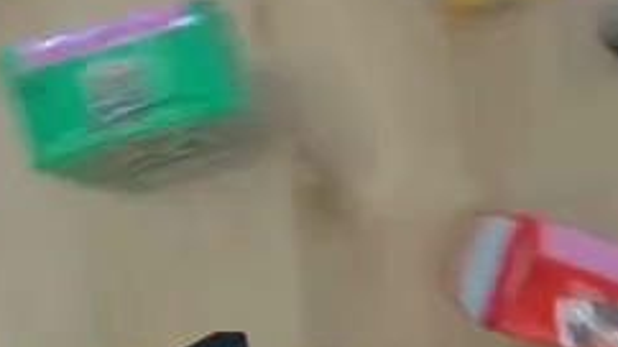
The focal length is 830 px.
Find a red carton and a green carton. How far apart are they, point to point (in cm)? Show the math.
Red carton: at (557, 287), depth: about 27.6 cm
Green carton: at (126, 90), depth: about 25.9 cm
Gap in the image plane: about 15.2 cm
Depth gap = 27.6 - 25.9 = 1.7 cm
Total distance = sqrt(gap in the image plane^2 + depth gap^2) = sqrt(15.2^2 + 1.7^2) = 15.3 cm
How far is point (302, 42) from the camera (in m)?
0.39
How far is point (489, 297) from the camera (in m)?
0.28
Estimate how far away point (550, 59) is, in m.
0.40
